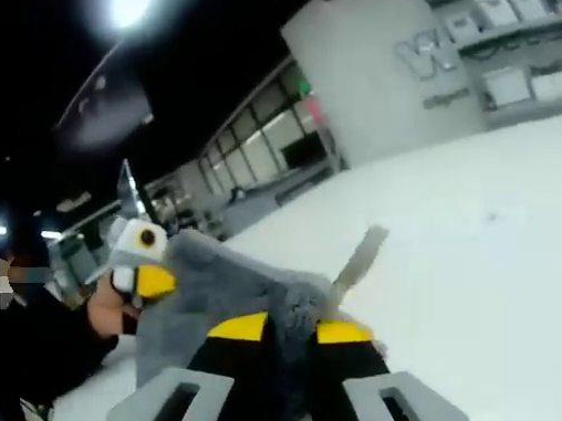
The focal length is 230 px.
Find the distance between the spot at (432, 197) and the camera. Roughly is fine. Looks like 33 centimeters.
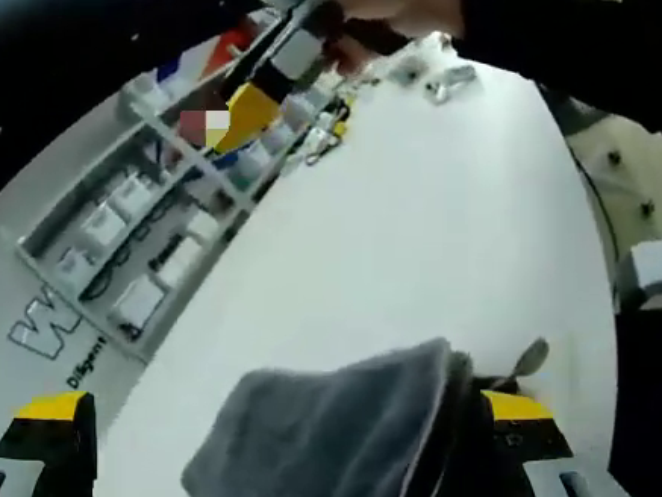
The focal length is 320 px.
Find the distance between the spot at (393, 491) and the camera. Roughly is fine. Looks like 12 centimeters.
